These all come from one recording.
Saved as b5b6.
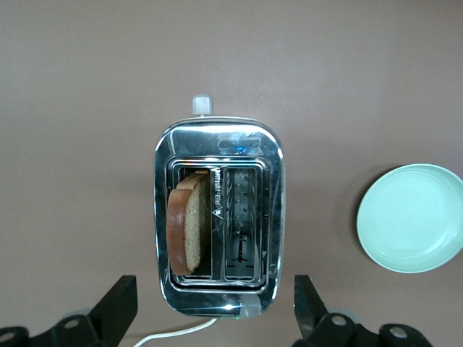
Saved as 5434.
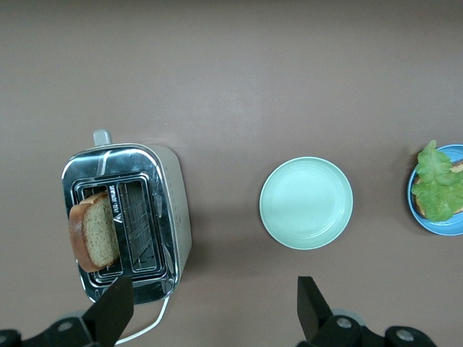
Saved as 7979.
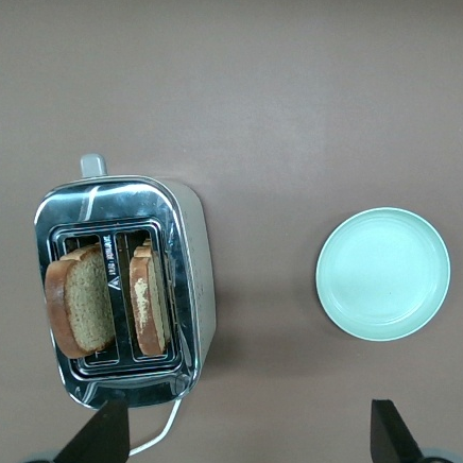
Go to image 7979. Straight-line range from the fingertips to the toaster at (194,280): 0.301 metres.
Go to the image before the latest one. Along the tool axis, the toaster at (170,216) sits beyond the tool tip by 0.255 metres.
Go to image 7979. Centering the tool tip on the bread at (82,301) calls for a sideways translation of 0.183 metres left.
